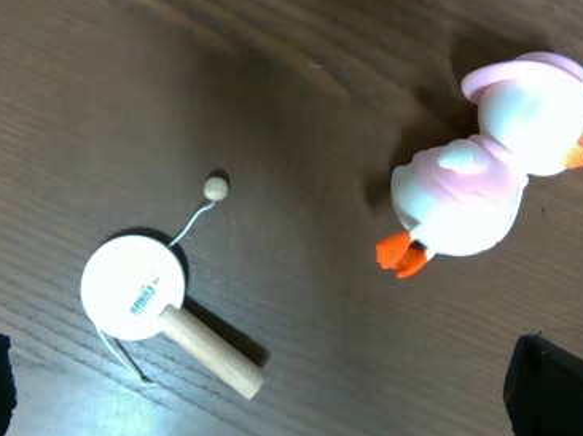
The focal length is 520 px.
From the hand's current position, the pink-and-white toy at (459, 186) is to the right.
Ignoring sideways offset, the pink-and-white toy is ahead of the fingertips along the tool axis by 12.7 cm.
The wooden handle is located 16.0 cm from the end effector's fingertips.
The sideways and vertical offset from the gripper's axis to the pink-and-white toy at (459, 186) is 8.9 cm right and 2.7 cm down.
